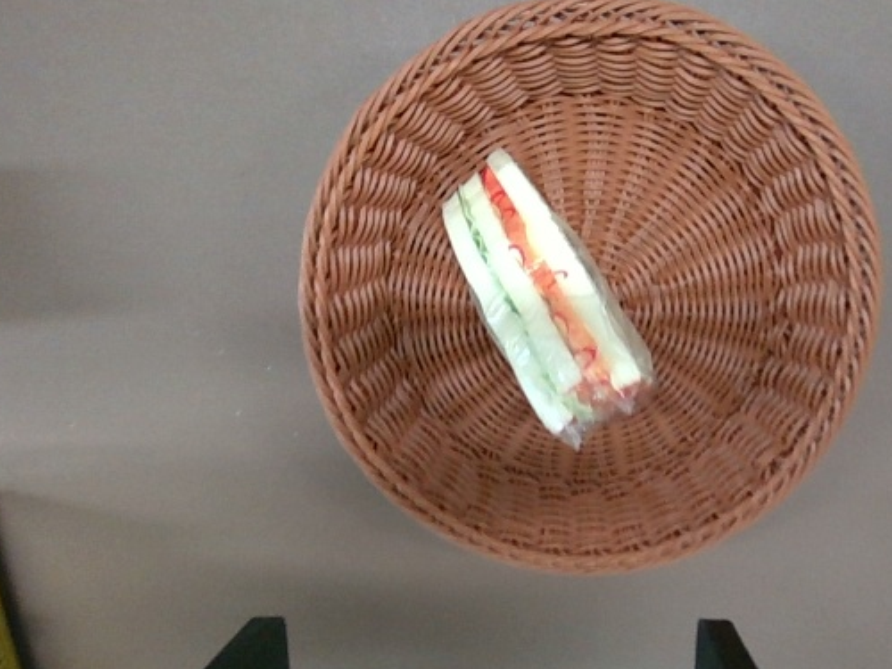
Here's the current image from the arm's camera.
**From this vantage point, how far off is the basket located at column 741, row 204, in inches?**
About 14.6 inches from the camera.

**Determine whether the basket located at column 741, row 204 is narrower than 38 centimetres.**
yes

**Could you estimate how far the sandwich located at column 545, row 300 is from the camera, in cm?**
30.0 centimetres from the camera.

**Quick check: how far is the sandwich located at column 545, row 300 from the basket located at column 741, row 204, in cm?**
Approximately 14.2 centimetres.

